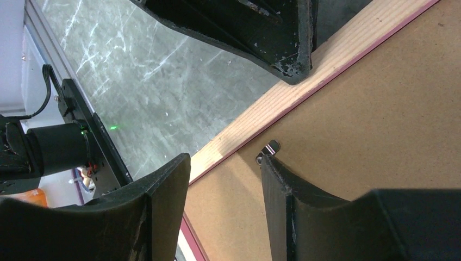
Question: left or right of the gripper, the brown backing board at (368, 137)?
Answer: Easy: right.

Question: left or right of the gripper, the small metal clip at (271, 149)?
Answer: Easy: right.

